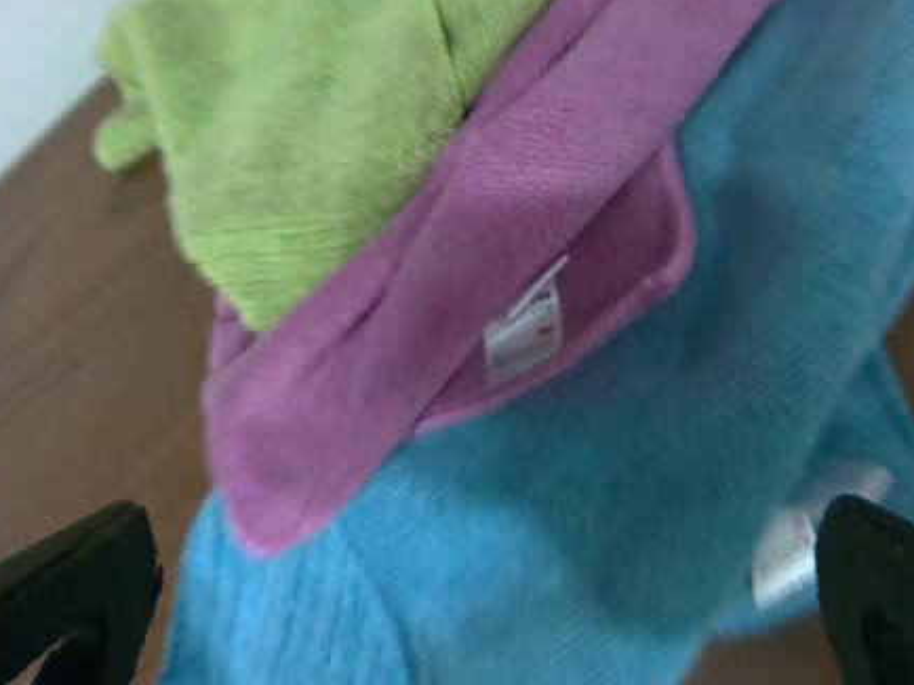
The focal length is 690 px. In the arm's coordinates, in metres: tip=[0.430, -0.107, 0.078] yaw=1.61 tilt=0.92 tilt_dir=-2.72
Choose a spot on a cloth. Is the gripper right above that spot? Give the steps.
Cloth: at (302, 70)
Spot straight below the gripper: (613, 571)
Offset right in the picture ≈ -0.083 m
Offset up in the picture ≈ 0.150 m
Picture right, in the arm's axes = (cos(yaw), sin(yaw)) = (cos(1.61), sin(1.61)) = (-0.039, 0.999)
Picture up, in the arm's axes = (-sin(yaw), cos(yaw)) = (-0.999, -0.039)
Move = offset right * picture right + offset up * picture up = -0.083 * (-0.039, 0.999) + 0.150 * (-0.999, -0.039) = (-0.147, -0.089) m
New position = tip + move = (0.430, -0.107) + (-0.147, -0.089) = (0.283, -0.196) m
Distance to move = sqrt((-0.147)^2 + (-0.089)^2) = 0.172 m
Lined up (within 0.02 m)? 0.172 >= 0.02, so no
